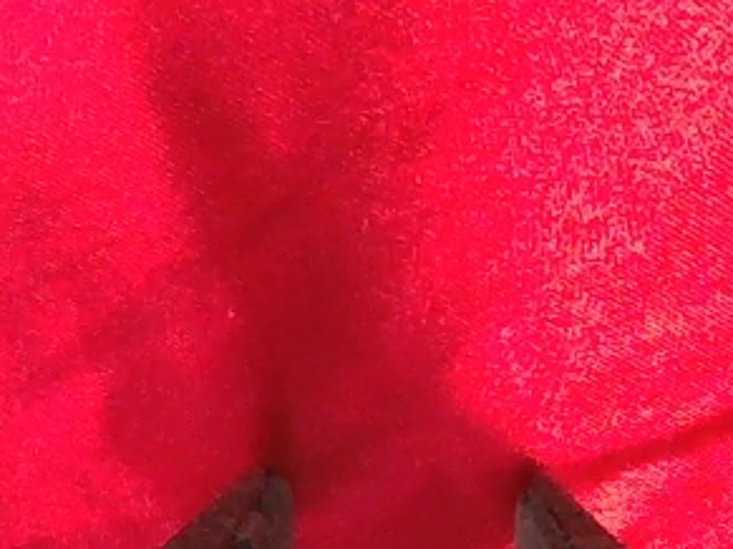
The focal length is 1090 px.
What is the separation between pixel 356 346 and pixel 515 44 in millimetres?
42

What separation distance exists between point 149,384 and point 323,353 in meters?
0.02

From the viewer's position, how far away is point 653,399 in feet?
0.45

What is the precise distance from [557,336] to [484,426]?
0.053ft

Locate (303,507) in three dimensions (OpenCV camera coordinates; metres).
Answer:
(-0.008, 0.032, 0.148)

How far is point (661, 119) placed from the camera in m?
0.12

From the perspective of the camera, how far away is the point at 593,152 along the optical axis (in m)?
0.12

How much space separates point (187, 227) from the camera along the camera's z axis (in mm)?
127

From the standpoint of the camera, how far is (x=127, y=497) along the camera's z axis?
14.8 cm

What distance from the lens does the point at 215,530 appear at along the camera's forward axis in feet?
0.38

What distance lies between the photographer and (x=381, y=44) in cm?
11.5

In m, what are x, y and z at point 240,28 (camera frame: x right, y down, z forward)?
(-0.013, -0.025, 0.115)

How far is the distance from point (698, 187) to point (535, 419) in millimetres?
37

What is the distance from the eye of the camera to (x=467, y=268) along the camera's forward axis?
129mm

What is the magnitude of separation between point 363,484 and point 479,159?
4.9 centimetres

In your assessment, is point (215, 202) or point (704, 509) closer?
point (215, 202)

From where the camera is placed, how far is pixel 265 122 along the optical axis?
0.12 m

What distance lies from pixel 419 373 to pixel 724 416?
0.132ft

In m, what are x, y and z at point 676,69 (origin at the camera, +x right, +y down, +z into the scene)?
(0.033, -0.022, 0.116)
